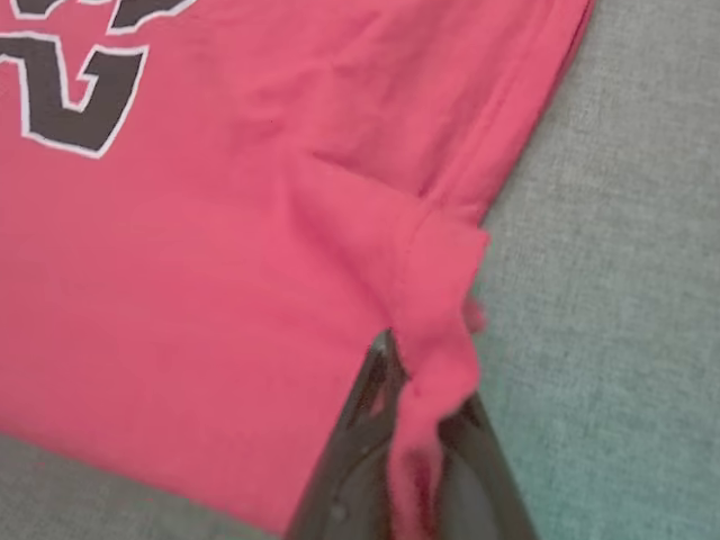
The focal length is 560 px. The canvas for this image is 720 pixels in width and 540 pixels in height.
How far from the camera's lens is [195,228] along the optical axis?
164mm

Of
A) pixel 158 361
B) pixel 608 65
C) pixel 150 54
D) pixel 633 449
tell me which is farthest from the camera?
pixel 150 54

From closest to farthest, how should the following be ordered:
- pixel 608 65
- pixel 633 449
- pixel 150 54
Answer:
pixel 633 449
pixel 608 65
pixel 150 54

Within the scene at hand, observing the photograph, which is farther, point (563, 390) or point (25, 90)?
point (25, 90)

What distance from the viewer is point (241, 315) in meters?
0.149

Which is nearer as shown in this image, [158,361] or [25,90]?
[158,361]

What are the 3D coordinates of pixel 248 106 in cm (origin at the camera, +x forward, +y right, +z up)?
(17.9, -3.5, 5.1)

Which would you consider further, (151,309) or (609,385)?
(151,309)

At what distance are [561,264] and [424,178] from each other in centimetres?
4.5

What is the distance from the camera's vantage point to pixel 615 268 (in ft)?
0.475

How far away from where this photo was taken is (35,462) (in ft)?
0.506

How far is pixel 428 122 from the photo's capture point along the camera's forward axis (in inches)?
6.56

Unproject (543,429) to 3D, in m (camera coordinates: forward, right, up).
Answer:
(0.133, 0.046, -0.040)

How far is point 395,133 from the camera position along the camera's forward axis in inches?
6.52

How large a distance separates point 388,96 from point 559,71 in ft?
0.180

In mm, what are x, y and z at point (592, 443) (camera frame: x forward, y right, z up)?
(129, 57, -43)

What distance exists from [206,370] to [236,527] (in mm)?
40

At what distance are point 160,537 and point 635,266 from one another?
0.143 m

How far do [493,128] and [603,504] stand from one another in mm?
107

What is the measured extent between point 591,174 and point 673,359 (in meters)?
0.057

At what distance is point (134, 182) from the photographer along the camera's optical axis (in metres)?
0.175

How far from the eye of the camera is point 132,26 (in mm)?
205

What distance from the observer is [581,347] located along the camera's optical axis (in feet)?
0.454
